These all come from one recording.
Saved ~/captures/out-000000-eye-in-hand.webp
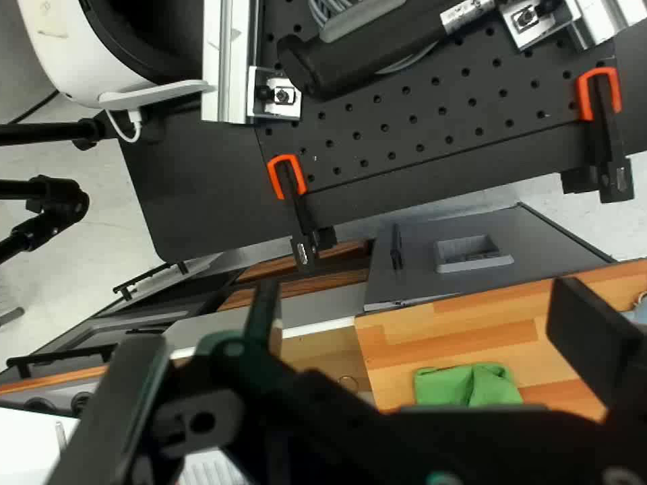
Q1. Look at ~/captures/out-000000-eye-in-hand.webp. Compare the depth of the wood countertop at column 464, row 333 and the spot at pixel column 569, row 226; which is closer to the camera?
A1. wood countertop at column 464, row 333

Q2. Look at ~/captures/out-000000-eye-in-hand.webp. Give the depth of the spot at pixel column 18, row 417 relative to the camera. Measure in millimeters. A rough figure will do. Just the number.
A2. 713

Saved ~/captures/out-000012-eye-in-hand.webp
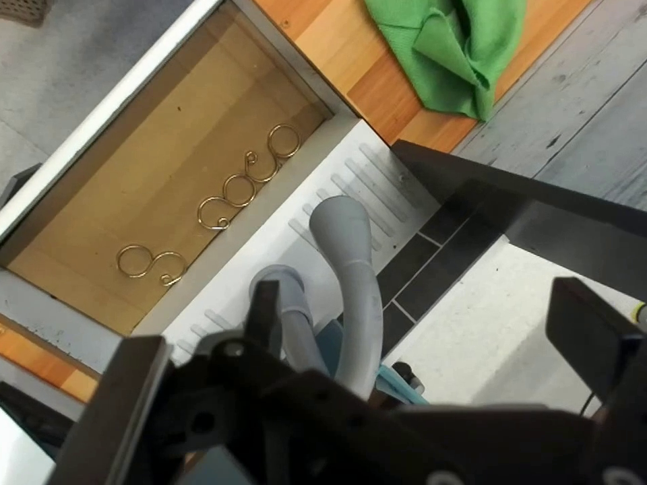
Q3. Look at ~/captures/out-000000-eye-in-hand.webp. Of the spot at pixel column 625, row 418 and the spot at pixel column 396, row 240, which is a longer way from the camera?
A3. spot at pixel column 396, row 240

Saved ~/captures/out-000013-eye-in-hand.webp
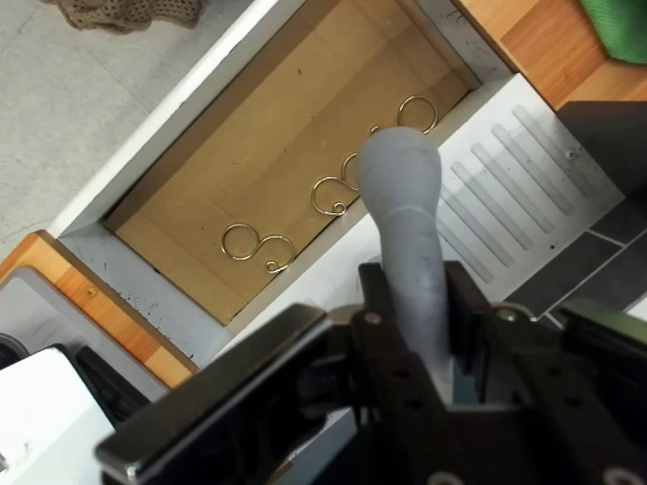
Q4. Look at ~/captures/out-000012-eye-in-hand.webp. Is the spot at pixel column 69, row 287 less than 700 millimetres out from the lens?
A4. Yep.

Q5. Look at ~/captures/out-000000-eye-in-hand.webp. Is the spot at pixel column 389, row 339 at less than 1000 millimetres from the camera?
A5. Yep.

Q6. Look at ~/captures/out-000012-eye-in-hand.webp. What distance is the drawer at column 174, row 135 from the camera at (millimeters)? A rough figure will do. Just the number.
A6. 479

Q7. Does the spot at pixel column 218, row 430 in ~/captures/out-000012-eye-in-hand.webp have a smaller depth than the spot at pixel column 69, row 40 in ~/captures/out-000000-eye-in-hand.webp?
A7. Yep.

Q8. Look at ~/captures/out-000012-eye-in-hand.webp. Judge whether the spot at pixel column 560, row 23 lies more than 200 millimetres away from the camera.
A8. Yep.

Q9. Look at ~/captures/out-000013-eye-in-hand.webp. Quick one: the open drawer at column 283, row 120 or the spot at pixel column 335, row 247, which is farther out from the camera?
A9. open drawer at column 283, row 120

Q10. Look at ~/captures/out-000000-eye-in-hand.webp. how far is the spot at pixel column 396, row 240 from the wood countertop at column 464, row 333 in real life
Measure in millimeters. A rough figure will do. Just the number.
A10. 327

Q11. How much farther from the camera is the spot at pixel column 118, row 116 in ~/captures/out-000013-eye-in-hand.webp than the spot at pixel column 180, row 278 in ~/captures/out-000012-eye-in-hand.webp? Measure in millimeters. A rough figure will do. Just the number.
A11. 395

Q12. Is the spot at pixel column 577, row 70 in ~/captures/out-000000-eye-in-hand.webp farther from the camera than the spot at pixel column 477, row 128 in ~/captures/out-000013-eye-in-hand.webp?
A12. Yep.

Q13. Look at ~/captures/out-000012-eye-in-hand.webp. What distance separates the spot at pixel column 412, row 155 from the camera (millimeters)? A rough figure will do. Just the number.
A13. 400

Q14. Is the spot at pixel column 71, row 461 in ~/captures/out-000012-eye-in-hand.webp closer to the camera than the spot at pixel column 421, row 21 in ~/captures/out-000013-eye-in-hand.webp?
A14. Yep.

